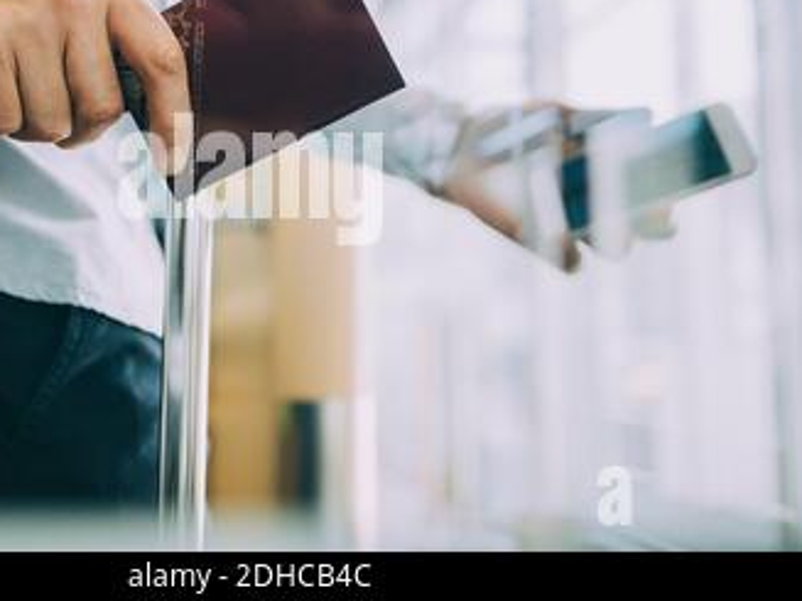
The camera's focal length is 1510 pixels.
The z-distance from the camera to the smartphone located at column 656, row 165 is 113.3cm.
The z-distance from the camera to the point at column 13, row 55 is 90.3cm.
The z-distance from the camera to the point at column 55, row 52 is 90.9cm.
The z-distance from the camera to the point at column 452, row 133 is 120.3cm.
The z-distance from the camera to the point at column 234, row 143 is 100.0cm.
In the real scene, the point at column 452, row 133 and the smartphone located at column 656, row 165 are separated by 16.1cm, point to point.
